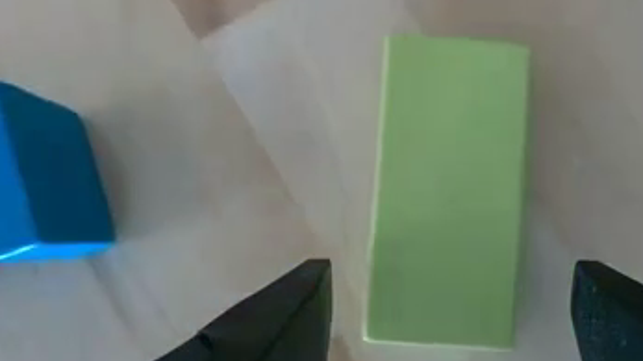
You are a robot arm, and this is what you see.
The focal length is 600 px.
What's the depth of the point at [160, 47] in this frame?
It's roughly 5 inches from the lens.
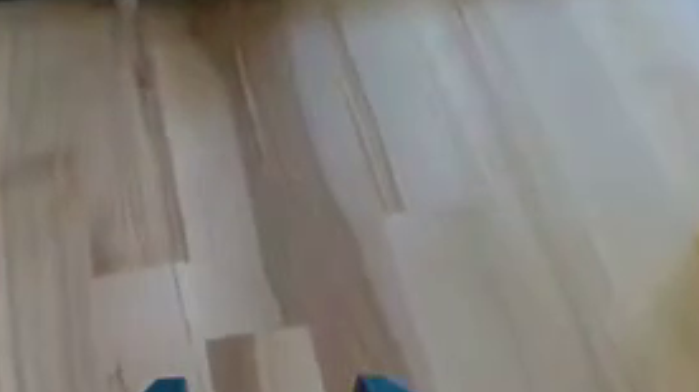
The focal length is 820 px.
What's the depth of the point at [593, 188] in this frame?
It's roughly 16 inches from the lens.
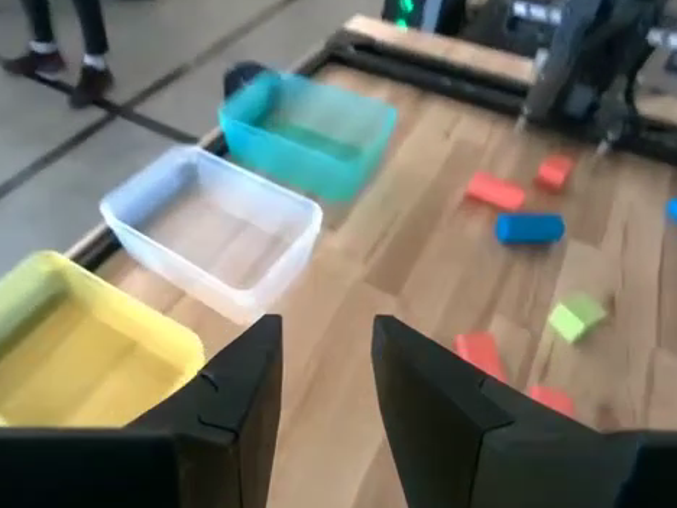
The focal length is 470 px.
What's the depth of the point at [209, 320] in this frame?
It's roughly 17 inches from the lens.
